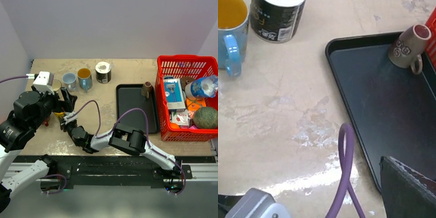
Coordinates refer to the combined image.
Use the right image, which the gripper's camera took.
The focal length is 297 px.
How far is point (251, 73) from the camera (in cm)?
56.4
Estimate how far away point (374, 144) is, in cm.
56.3
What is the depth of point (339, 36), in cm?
65.6
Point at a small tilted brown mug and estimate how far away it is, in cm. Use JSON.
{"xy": [407, 46], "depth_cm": 61.3}
